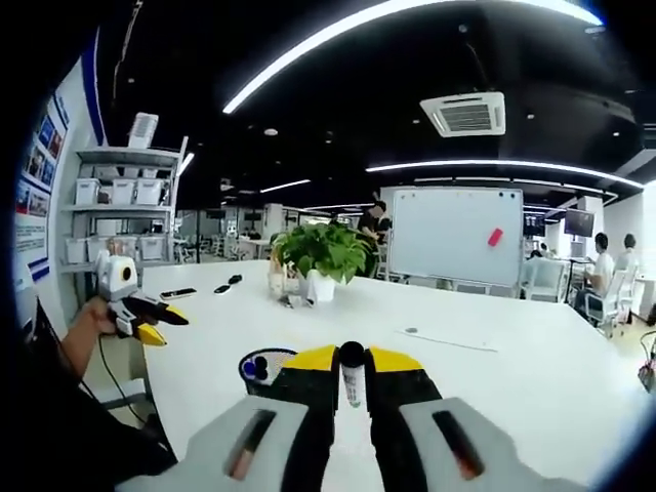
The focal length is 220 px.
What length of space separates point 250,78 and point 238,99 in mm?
487

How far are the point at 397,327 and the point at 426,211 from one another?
3.236 ft

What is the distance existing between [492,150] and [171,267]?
4.462 m

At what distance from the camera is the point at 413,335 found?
1.750 feet

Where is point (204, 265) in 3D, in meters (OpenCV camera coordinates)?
(-1.099, 0.121, 1.449)

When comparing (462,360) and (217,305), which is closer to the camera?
(462,360)

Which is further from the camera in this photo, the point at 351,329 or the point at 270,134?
the point at 270,134

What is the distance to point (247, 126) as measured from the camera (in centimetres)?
285.4

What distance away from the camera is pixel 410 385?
68mm

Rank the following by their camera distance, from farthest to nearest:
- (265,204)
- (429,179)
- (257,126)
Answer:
(265,204)
(429,179)
(257,126)

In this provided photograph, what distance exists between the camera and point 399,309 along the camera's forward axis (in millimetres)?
766

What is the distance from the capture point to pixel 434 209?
132.1cm

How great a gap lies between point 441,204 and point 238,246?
5465 mm

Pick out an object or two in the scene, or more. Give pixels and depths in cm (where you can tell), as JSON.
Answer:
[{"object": "marker", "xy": [352, 374]}, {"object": "whiteboard", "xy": [457, 235], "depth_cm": 123.1}]

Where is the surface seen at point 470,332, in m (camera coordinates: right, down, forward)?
(0.369, 0.238, 0.517)

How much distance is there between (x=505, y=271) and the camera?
1.035m

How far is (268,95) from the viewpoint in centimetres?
213.2

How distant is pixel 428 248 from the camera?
53.30 inches
